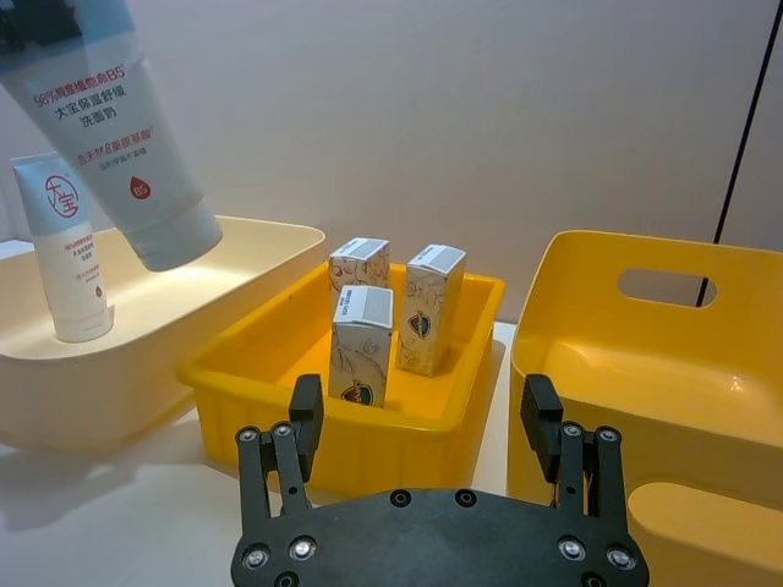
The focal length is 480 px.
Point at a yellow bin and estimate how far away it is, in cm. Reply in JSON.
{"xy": [686, 378], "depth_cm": 42.7}
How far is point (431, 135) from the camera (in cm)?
49.3
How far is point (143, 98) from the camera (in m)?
0.23
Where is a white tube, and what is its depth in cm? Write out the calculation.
Location: (55, 198)
Opposite edges: (43, 155), (90, 339)
Apparent span = sqrt((90 - 43)^2 + (339 - 155)^2) = 190 px
True span ≈ 17.4 cm
Distance = focal length * true span / apparent span = 480 * 17.4 / 190 = 44.0 cm
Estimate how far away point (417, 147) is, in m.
0.50
